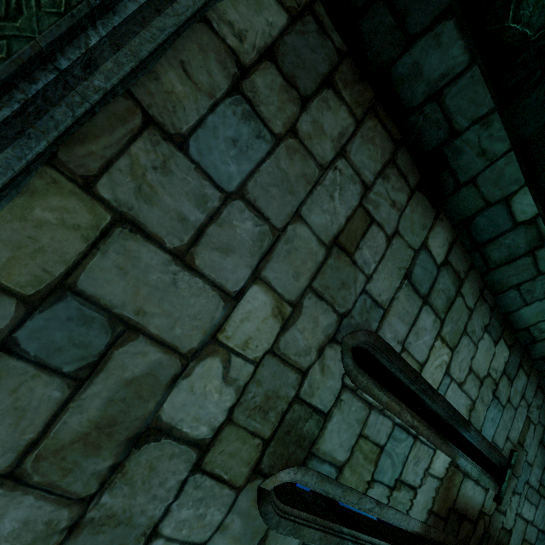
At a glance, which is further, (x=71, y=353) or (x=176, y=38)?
(x=176, y=38)

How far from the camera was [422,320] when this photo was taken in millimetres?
2178

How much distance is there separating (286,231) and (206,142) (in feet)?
1.96

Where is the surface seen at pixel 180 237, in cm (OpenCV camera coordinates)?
(-42, -16, 125)

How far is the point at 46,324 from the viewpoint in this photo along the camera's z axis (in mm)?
1037

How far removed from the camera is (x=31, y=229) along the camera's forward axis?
1004 mm

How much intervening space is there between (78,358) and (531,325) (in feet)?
13.1

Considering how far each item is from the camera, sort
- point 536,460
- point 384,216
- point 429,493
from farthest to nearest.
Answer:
point 536,460 → point 429,493 → point 384,216

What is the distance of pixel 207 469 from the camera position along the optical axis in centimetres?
139

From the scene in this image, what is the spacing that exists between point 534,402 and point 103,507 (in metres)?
4.57

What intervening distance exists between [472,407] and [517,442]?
1311 millimetres

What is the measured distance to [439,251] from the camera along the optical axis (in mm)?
2238

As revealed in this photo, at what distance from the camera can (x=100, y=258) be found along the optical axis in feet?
3.65

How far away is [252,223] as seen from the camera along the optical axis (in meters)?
1.42

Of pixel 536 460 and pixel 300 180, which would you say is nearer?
pixel 300 180

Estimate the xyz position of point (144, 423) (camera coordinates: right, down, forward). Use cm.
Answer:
(-58, 68, 122)

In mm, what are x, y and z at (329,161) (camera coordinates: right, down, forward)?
(347, -671, 1646)

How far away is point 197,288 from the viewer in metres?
1.30

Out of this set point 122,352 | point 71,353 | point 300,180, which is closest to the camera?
point 71,353

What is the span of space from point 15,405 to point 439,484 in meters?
3.15

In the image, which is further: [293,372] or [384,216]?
[384,216]

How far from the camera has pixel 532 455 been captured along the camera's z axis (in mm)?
3455

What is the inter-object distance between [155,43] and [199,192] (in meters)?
0.60
